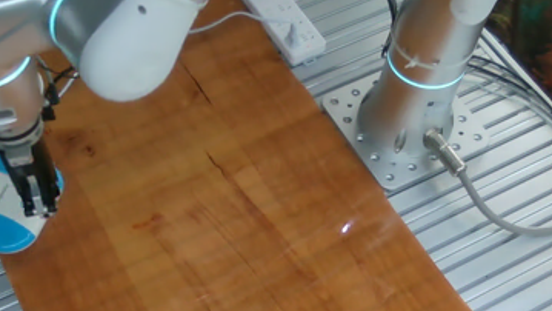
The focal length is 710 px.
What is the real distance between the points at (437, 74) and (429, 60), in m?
0.03
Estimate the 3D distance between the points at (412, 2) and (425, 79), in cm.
12.0
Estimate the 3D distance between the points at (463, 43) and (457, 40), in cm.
1.6
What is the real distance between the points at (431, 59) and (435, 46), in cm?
2.4
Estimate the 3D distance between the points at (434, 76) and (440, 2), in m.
0.13
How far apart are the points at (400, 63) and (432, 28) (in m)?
0.09
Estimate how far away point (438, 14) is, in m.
0.96
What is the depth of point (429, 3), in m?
0.96
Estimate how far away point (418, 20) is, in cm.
99.2
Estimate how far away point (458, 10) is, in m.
0.94
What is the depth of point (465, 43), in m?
1.01
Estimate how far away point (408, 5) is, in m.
1.01
